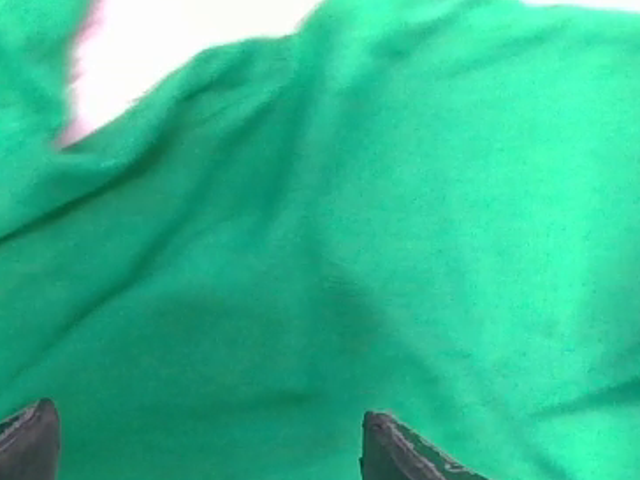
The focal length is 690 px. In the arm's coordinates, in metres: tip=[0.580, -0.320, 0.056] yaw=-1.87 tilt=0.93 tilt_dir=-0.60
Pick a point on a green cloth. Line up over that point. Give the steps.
Green cloth: pixel (501, 222)
Going straight down, the gripper lands at: (172, 411)
Offset right in the image: about 0.101 m
Offset up in the image: about 0.055 m
Image right, in the arm's axes = (cos(yaw), sin(yaw)) = (cos(-1.87), sin(-1.87)) = (-0.295, -0.956)
Image up, in the arm's axes = (-sin(yaw), cos(yaw)) = (0.956, -0.295)
Move = offset right * image right + offset up * image up = 0.101 * (-0.295, -0.956) + 0.055 * (0.956, -0.295) = (0.023, -0.113) m
New position = tip + move = (0.580, -0.320) + (0.023, -0.113) = (0.603, -0.433) m
Distance to move = sqrt(0.023^2 + (-0.113)^2) = 0.115 m
Already lined up (within 0.02 m)? 0.115 >= 0.02, so no
